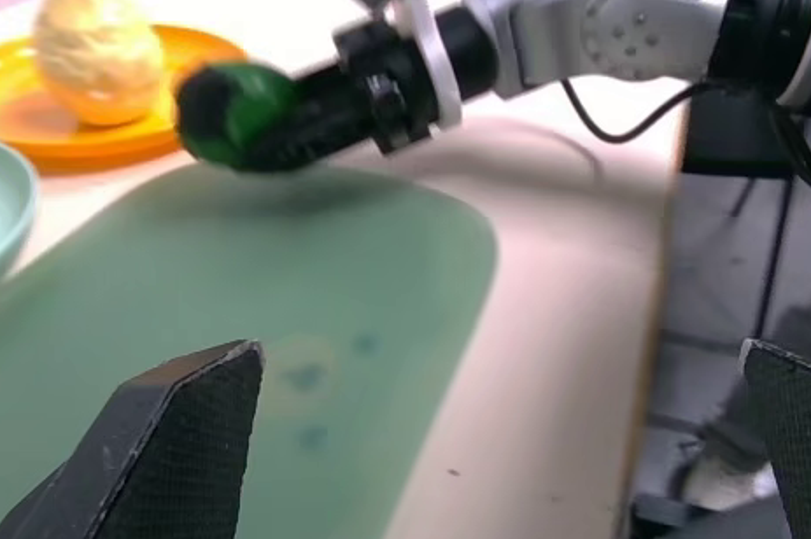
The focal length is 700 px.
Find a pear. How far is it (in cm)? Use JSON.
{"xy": [98, 51], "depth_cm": 39.3}
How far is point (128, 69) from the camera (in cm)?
40.5
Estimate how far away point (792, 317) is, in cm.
93.1
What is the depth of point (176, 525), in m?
0.072
